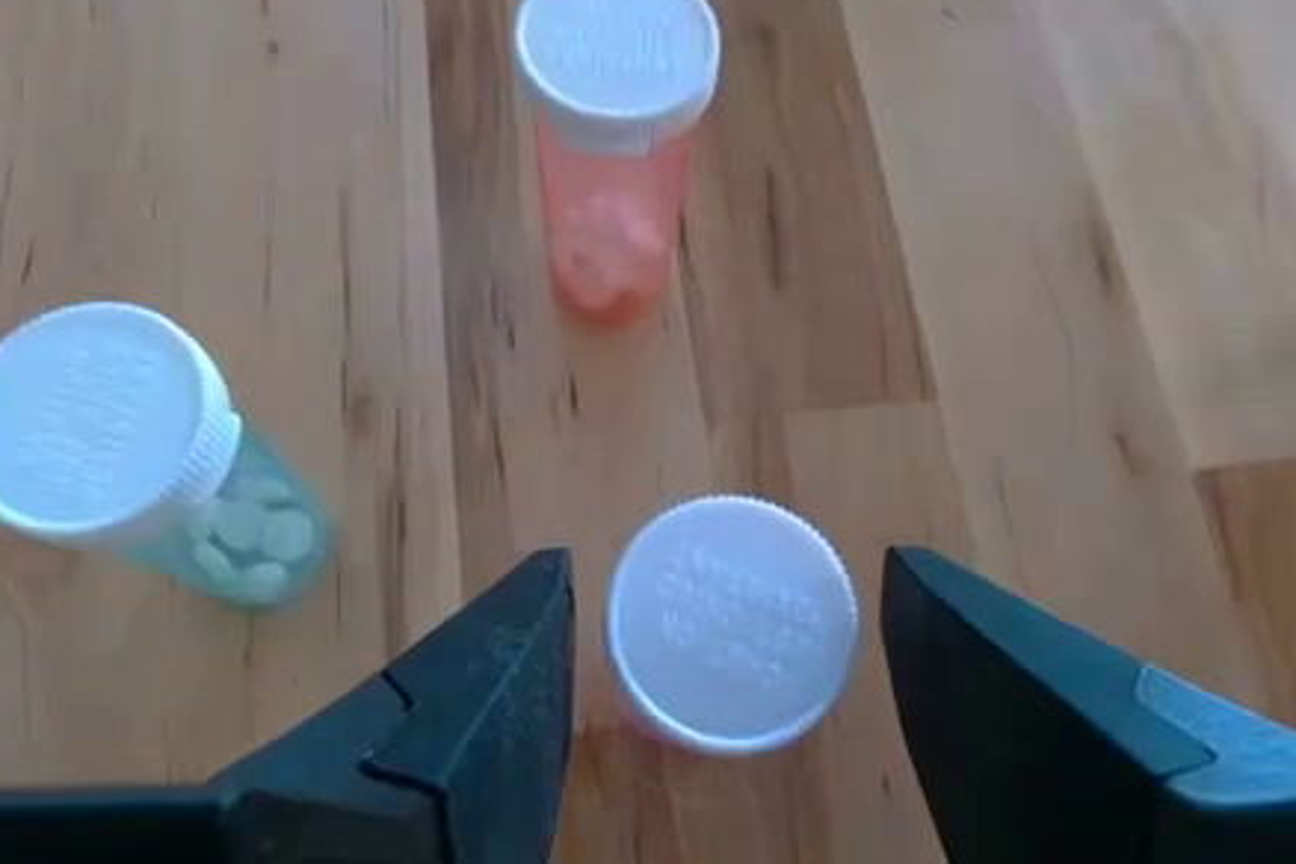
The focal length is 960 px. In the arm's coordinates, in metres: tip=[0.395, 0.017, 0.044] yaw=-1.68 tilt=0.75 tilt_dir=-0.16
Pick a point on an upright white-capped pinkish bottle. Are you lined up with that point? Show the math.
Upright white-capped pinkish bottle: pixel (729, 622)
Where the gripper would land, going straight down: (746, 585)
Offset right in the image ≈ -0.003 m
Offset up in the image ≈ -0.006 m
Image right, in the arm's axes = (cos(yaw), sin(yaw)) = (cos(-1.68), sin(-1.68)) = (-0.109, -0.994)
Image up, in the arm's axes = (-sin(yaw), cos(yaw)) = (0.994, -0.109)
Move = offset right × image right + offset up × image up = -0.003 × (-0.109, -0.994) + (-0.006) × (0.994, -0.109) = (-0.006, 0.004) m
Goal = tip + move = (0.395, 0.017) + (-0.006, 0.004) = (0.389, 0.021) m
Length of the move = √((-0.006)² + 0.004²) = 0.007 m
Lined up (within 0.02 m)? 0.007 < 0.02, so yes
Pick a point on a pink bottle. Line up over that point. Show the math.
Pink bottle: pixel (619, 125)
Where the gripper would land, going straight down: (746, 585)
Offset right in the image ≈ -0.015 m
Offset up in the image ≈ 0.056 m
Image right, in the arm's axes = (cos(yaw), sin(yaw)) = (cos(-1.68), sin(-1.68)) = (-0.109, -0.994)
Image up, in the arm's axes = (-sin(yaw), cos(yaw)) = (0.994, -0.109)
Move = offset right × image right + offset up × image up = -0.015 × (-0.109, -0.994) + 0.056 × (0.994, -0.109) = (0.057, 0.009) m
Goal = tip + move = (0.395, 0.017) + (0.057, 0.009) = (0.452, 0.026) m
Length of the move = √(0.057² + 0.009²) = 0.058 m
Lined up already (within 0.02 m)? 0.058 ≥ 0.02, so no
